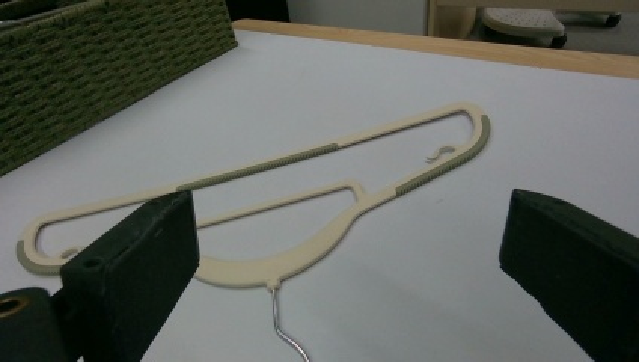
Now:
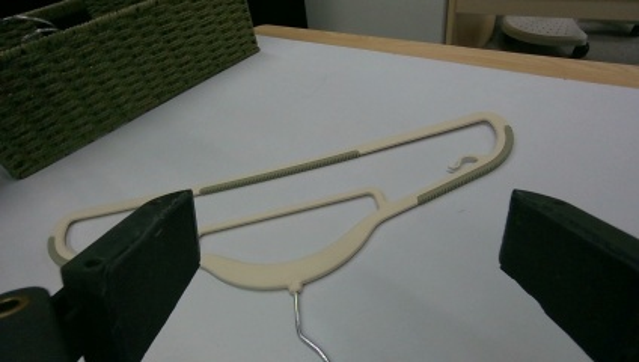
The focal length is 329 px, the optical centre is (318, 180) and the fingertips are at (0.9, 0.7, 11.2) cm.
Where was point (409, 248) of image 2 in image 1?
[388, 239]
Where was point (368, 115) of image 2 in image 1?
[347, 107]
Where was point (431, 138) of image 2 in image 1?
[410, 129]
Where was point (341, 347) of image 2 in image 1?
[320, 342]
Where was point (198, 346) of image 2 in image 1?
[174, 347]
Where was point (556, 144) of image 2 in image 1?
[532, 132]
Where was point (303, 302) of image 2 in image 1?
[281, 298]
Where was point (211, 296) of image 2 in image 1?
[190, 295]
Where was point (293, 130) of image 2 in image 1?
[271, 125]
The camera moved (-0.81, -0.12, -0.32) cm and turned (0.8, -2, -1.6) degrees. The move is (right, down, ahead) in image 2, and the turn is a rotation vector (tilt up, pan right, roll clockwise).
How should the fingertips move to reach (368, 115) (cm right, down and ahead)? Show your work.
Match in image 1: (347, 107)
Lens distortion: small
With the camera's turn undone = (347, 107) rotated by (-0.8, 2, 1.6) degrees = (360, 113)
Shift in x = 360 - 368 = -8 px, too small to triangulate
Estimated depth ≈ 34.5 cm
Right of the camera = (x - centre x) · depth / focal length = (368 - 318) · 34.5 / 329 = 5.2 cm
Down from the camera = (y - centre y) · depth / focal length = (115 - 180) · 34.5 / 329 = -6.8 cm
From the fingertips = (right, down, depth) - fingertips = (5.2, -6.8, 34.5) - (0.9, 0.7, 11.2) = (4.3, -7.5, 23.3) cm
Would closing now pinch that exact spot? no
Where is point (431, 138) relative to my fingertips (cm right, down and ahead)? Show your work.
Match in image 1: (410, 129)
Lens distortion: small
With the camera's turn undone = (410, 129) rotated by (-0.8, 2, 1.6) degrees = (424, 136)
Shift in x = 424 - 431 = -7 px, too small to triangulate
Estimated depth ≈ 30.0 cm
Right of the camera = (x - centre x) · depth / focal length = (431 - 318) · 30.0 / 329 = 10.3 cm
Down from the camera = (y - centre y) · depth / focal length = (138 - 180) · 30.0 / 329 = -3.8 cm
From the fingertips = (right, down, depth) - fingertips = (10.3, -3.8, 30.0) - (0.9, 0.7, 11.2) = (9.4, -4.5, 18.8) cm
Would closing now pinch that exact spot? no
